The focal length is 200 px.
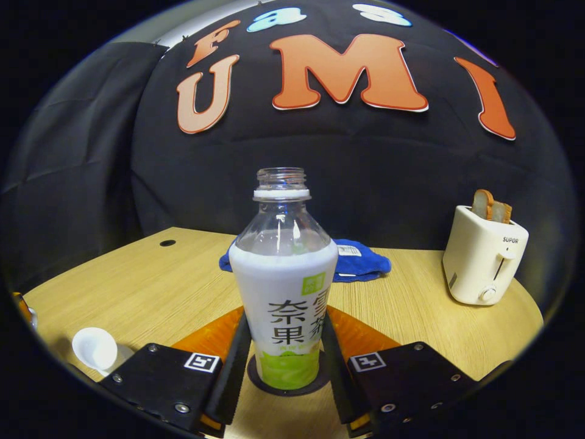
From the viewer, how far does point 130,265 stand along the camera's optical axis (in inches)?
12.92

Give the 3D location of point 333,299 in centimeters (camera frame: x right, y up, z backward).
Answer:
(6.1, -13.2, -26.0)

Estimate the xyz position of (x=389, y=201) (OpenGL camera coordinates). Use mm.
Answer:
(194, 42, -354)

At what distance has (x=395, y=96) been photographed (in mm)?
258

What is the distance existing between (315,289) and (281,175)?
6.1cm

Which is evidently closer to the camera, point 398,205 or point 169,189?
point 398,205

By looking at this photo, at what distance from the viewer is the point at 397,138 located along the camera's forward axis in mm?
297

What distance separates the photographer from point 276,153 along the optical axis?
0.40 m

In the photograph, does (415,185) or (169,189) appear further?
(169,189)

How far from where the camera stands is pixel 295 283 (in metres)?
0.07

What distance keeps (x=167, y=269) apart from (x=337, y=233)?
377 millimetres

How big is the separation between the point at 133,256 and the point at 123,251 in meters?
0.08

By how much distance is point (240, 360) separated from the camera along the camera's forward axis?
7.4 cm

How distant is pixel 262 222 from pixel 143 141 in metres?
0.82

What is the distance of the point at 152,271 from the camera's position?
0.32 metres

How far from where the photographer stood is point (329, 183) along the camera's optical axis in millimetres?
383

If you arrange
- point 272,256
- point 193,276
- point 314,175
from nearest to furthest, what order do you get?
point 272,256, point 193,276, point 314,175

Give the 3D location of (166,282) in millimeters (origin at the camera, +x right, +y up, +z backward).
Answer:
(-229, -130, -283)

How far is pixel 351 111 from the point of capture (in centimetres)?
30.8

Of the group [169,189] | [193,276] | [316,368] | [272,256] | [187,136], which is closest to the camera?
[272,256]

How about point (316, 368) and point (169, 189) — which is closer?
point (316, 368)

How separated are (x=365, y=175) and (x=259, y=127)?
0.26 metres

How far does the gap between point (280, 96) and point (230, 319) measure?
0.45 m
